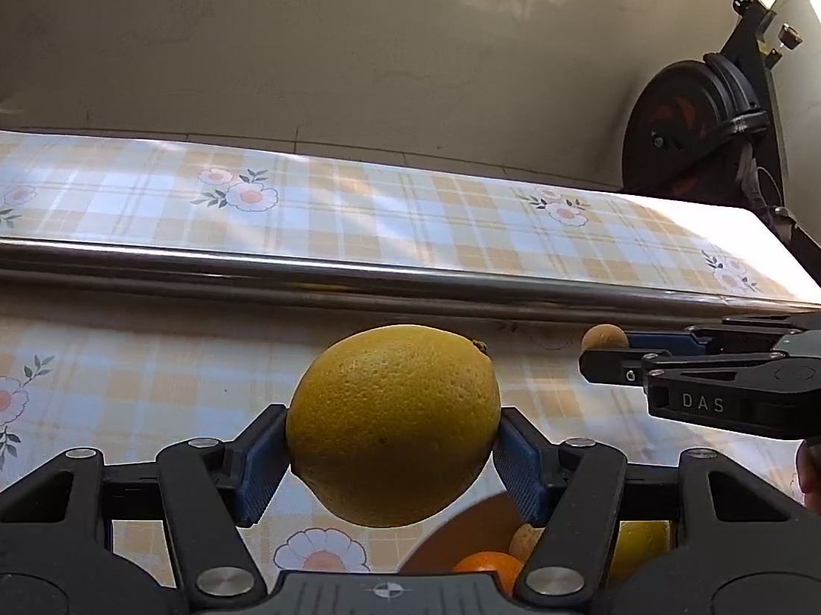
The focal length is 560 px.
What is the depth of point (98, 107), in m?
1.306
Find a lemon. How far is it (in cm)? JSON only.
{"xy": [393, 418], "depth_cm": 12.3}
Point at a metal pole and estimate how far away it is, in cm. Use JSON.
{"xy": [232, 276], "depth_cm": 30.3}
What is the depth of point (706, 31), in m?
1.346
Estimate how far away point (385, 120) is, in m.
1.457
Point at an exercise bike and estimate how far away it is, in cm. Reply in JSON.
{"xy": [700, 131], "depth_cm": 112.1}
